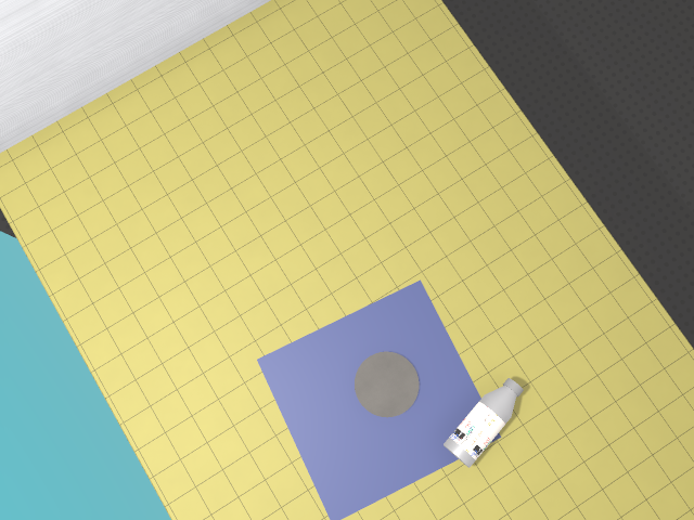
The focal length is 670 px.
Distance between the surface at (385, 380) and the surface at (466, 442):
15.8 cm
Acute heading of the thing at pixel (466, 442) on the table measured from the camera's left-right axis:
48 deg
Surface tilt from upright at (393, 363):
90 deg
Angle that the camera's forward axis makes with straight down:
11 deg
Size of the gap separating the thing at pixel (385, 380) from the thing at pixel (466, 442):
7.5 cm
